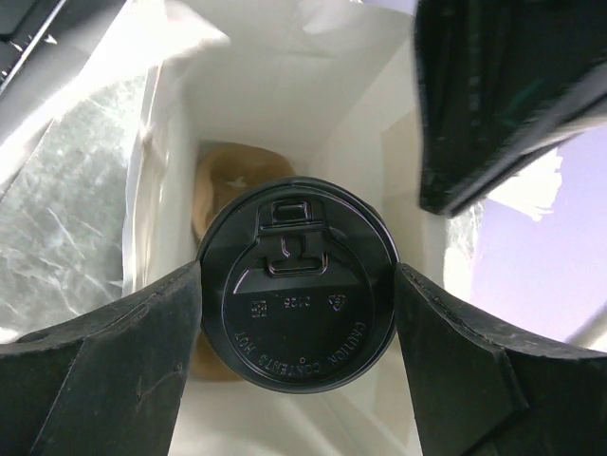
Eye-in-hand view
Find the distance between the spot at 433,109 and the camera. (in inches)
5.6 inches

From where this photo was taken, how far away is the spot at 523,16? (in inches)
4.3 inches

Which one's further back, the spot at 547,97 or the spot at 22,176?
the spot at 22,176

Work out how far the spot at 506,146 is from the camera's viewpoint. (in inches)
4.8 inches

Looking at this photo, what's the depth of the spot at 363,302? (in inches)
5.7 inches

